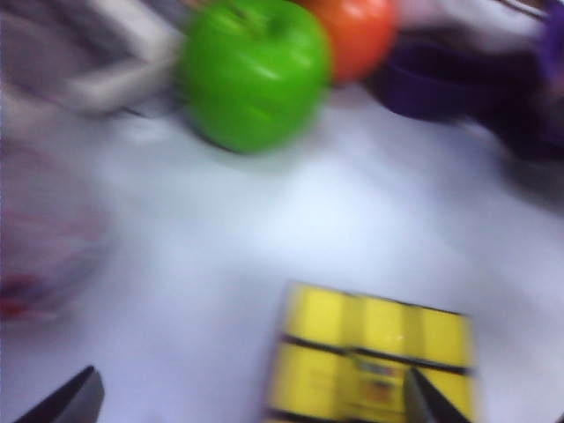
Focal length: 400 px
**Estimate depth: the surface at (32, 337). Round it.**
Approx. 15 cm.

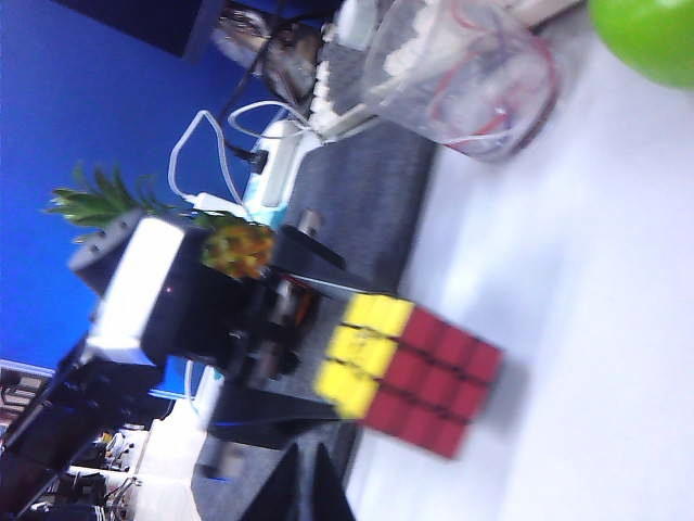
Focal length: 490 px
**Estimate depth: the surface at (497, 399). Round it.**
Approx. 25 cm.

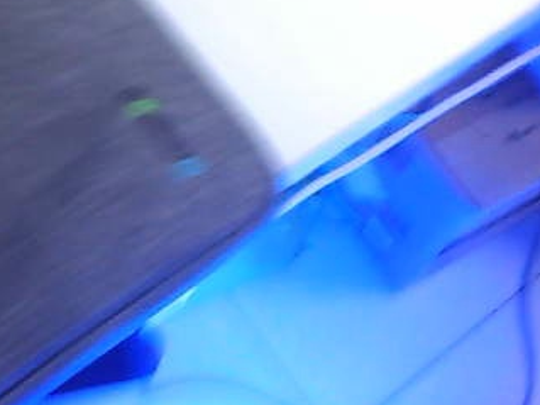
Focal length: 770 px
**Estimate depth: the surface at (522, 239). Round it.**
Approx. 112 cm.

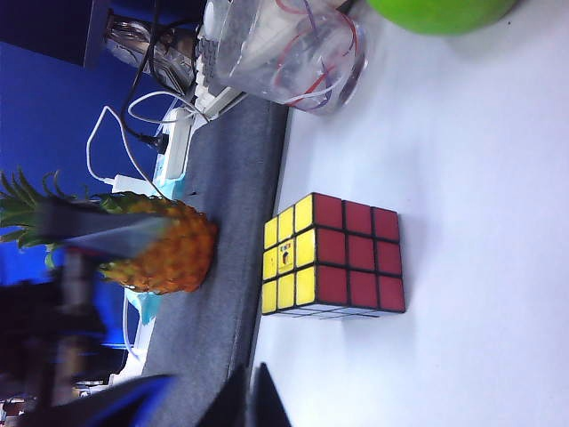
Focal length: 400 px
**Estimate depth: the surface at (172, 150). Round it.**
Approx. 72 cm.

